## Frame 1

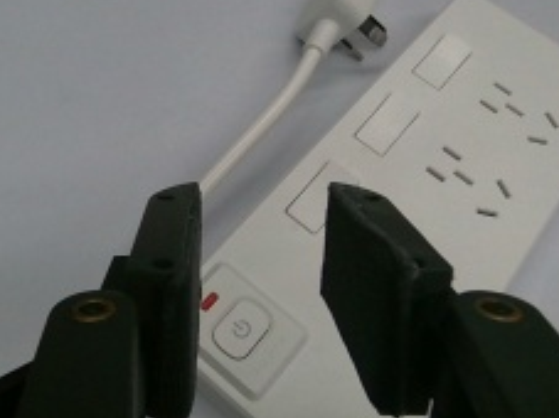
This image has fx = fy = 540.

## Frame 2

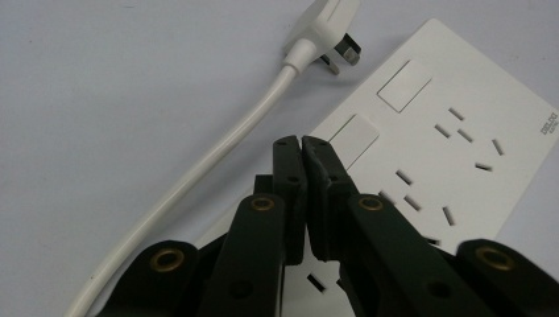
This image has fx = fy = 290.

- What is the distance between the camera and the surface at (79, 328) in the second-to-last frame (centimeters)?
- 6.8 centimeters
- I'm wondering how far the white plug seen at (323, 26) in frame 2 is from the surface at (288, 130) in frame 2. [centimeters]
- 5.2 centimeters
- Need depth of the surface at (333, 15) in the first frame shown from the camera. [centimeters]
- 23.5 centimeters
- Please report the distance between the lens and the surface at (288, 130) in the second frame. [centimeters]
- 15.1 centimeters
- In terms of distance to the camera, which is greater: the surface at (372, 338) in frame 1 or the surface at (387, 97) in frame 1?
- the surface at (387, 97) in frame 1
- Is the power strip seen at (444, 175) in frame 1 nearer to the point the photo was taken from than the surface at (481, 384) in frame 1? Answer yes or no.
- no
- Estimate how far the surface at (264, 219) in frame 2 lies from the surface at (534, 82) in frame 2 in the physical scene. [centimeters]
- 20.4 centimeters
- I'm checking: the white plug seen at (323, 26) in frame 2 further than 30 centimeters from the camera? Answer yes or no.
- no
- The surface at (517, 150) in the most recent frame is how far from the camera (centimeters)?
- 13.0 centimeters
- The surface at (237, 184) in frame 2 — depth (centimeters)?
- 13.9 centimeters
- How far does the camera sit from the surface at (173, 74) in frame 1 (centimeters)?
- 24.1 centimeters
